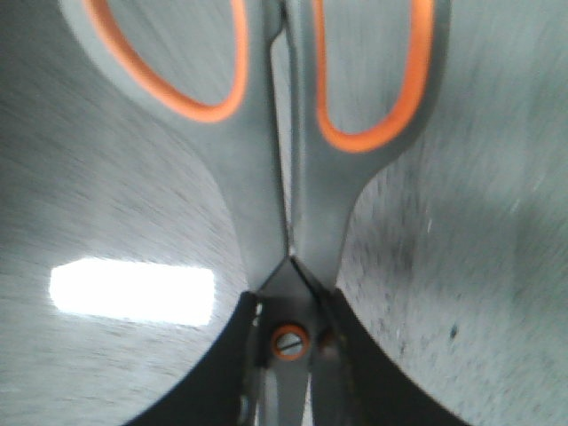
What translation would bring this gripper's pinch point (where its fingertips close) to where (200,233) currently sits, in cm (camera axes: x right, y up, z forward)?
(-5.2, 1.4, 13.9)

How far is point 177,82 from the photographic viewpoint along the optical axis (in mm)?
256

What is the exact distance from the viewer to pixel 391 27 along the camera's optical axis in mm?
258

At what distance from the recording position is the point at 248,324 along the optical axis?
3.67 inches

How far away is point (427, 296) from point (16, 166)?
0.25 meters

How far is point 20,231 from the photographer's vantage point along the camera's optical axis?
0.26 meters

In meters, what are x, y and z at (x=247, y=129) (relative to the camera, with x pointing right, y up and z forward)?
(-0.009, 0.017, 0.100)

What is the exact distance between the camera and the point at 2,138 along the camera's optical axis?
0.25 meters

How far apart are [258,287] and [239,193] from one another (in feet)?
0.09

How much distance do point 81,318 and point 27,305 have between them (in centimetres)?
3.1

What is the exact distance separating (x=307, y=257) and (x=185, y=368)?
17.9 centimetres

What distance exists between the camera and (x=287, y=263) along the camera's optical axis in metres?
0.11

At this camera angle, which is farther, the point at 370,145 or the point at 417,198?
the point at 417,198

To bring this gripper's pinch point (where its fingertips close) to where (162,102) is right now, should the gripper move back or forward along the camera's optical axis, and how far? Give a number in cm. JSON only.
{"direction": "back", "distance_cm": 2.0}

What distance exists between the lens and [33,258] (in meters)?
0.26

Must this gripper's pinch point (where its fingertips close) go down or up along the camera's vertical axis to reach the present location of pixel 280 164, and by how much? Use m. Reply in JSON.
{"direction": "up", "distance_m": 0.041}

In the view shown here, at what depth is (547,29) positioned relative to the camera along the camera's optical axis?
258mm

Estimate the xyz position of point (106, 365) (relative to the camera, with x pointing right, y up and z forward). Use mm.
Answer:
(-105, -94, 255)

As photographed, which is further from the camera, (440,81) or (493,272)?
(493,272)

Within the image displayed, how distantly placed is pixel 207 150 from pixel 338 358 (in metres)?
0.05

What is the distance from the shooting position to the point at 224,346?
8.4 cm

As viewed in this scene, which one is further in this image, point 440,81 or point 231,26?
point 231,26

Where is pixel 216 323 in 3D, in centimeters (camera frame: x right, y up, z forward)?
(-4.2, -7.1, 25.7)

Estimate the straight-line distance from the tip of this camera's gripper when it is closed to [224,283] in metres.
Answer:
0.15

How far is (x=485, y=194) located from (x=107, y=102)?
0.750 ft
